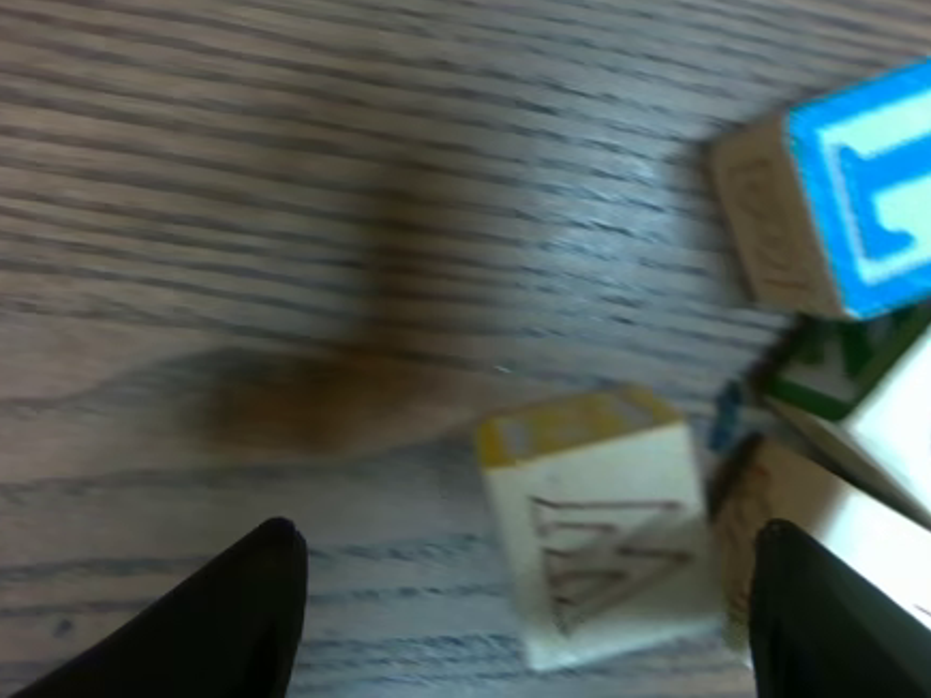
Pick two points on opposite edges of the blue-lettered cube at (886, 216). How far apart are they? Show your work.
True size ≈ 3.0 cm
Edge pixels: (841, 92), (917, 299)
Size in pixels = √((917 - 841)² + (299 - 92)²) = 221 px
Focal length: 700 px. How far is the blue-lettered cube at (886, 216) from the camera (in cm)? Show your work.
Distance from the camera = focal length · true size / size in pixels = 700 · 3.0 / 221 = 9.5 cm
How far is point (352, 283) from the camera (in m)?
0.120
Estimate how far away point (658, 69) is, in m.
0.120
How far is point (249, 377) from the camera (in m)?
0.120
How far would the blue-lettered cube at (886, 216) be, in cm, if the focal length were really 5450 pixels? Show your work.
Distance from the camera = focal length · true size / size in pixels = 5450 · 3.0 / 221 = 74.0 cm
